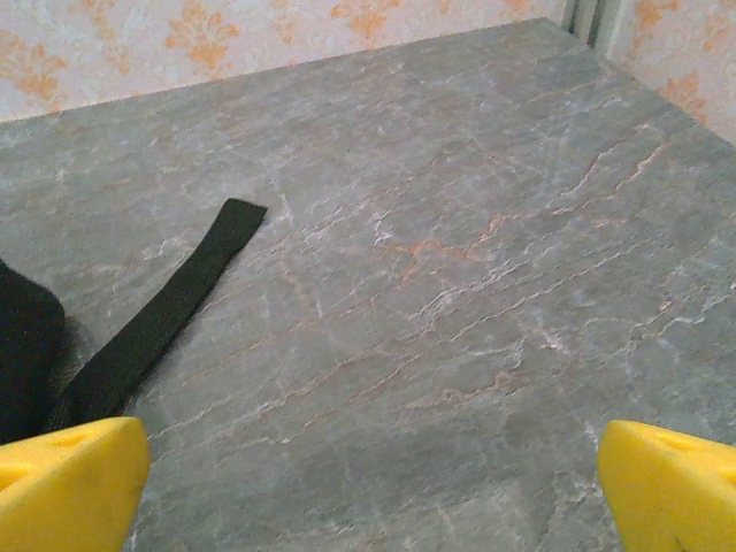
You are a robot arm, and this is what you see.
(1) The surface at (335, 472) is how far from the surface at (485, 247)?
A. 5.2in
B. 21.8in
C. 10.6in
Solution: A
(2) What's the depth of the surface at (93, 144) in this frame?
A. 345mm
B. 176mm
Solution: A
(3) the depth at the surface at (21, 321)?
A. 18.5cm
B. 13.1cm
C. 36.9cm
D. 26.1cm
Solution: A
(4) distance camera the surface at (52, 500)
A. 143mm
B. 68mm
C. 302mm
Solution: B
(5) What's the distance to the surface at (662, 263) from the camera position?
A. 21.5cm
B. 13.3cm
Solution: A
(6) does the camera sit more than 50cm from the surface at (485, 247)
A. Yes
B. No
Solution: B
